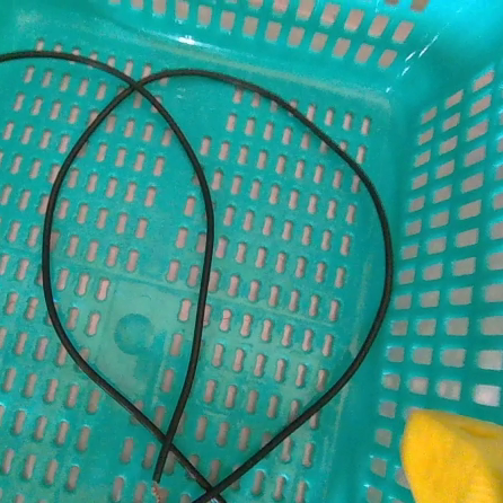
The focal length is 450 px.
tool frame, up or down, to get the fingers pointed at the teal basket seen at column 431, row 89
up
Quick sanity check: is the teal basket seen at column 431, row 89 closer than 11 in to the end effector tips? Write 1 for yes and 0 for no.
1
